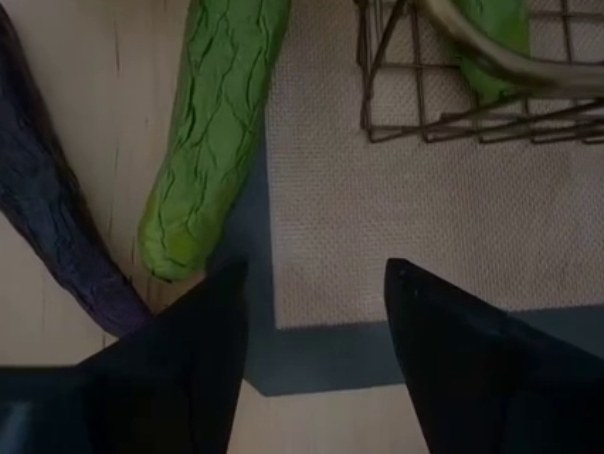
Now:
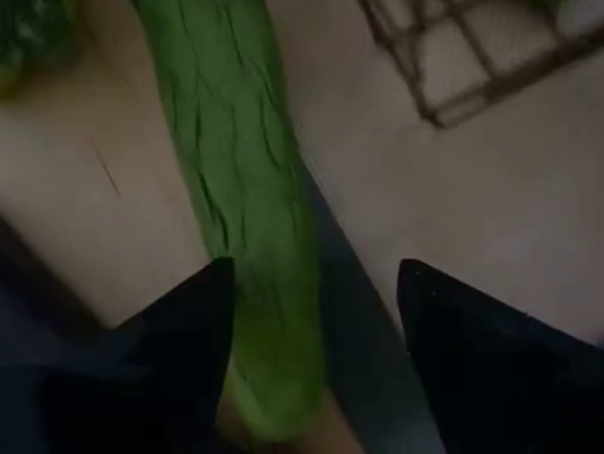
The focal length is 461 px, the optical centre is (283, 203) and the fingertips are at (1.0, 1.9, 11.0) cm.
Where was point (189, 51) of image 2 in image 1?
out of view
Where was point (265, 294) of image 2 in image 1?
[198, 179]
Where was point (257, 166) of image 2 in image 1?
[234, 94]
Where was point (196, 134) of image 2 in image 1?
[204, 51]
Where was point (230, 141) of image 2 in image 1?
[224, 71]
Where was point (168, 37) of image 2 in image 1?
out of view
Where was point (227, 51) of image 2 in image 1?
[252, 9]
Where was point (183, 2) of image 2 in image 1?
out of view
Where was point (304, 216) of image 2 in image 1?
[249, 145]
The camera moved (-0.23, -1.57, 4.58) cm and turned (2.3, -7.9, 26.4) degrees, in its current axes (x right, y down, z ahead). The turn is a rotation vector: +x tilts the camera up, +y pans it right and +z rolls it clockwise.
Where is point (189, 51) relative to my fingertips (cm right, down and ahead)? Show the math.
In image 1: out of view, so can't triangulate
Depth by eye ≈ 12.7 cm
Right of the camera = (x - centre x) · depth / focal length = (189 - 283) · 12.7 / 461 = -2.6 cm
Down from the camera = (y - centre y) · depth / focal length = (51 - 203) · 12.7 / 461 = -4.2 cm
From the fingertips = (right, down, depth) - fingertips = (-2.6, -4.2, 12.7) - (1.0, 1.9, 11.0) = (-3.6, -6.1, 1.7) cm
Between the fingers? no
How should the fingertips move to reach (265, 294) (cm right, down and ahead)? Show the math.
In image 1: (198, 179)
Lens distortion: small
Corrected for the turn = (198, 179) rotated by (-2.3, 7.9, -26.4) degrees = (263, 223)
Parallax in y = 223 - 294 = -71 px
Pixels from centre = 223 - 203 = 20 px
Depth = (focal length · move down - pixels from centre · move ahead) / parallax = (461 · (-1.57) - 20 · 4.58) / (-71) = (-723.77 - 91.6) / (-71) = -815.37 / (-71) = 11.5 cm
Right of the camera = (x - centre x) · depth / focal length = (265 - 283) · 11.5 / 461 = -0.4 cm
Down from the camera = (y - centre y) · depth / focal length = (294 - 203) · 11.5 / 461 = 2.3 cm
From the fingertips = (right, down, depth) - fingertips = (-0.4, 2.3, 11.5) - (1.0, 1.9, 11.0) = (-1.4, 0.4, 0.5) cm
Between the fingers? yes
